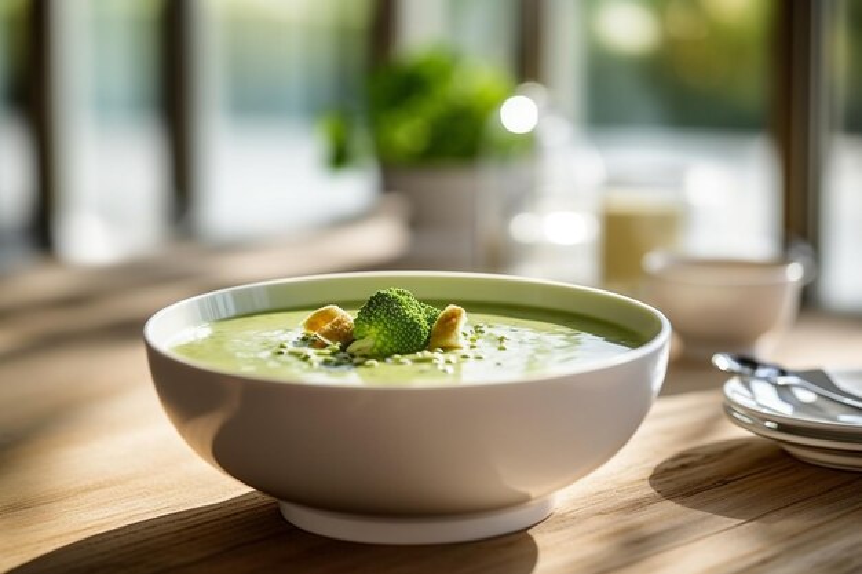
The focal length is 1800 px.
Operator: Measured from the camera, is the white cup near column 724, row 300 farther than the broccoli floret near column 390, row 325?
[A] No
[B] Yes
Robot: [B] Yes
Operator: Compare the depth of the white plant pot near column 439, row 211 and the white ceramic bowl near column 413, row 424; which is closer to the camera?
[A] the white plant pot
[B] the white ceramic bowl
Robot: [B] the white ceramic bowl
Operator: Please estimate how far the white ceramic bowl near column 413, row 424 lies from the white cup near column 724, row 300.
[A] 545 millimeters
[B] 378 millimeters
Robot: [B] 378 millimeters
